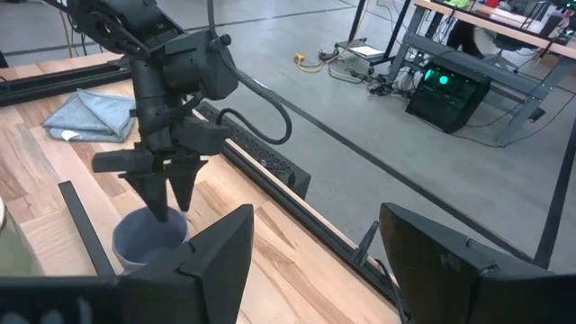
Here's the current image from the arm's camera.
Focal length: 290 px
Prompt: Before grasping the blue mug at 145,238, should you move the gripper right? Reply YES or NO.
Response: NO.

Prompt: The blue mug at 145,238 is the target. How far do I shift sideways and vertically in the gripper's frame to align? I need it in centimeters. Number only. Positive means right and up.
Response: (-21.1, -18.3)

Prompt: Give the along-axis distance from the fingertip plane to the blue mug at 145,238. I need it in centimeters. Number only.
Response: 24.5

